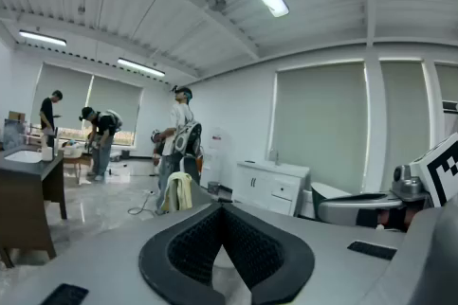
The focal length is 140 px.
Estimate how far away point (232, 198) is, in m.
2.118
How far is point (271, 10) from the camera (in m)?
1.215
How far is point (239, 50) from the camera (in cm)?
256.8
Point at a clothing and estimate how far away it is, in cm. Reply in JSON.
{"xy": [180, 189], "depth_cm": 86.5}
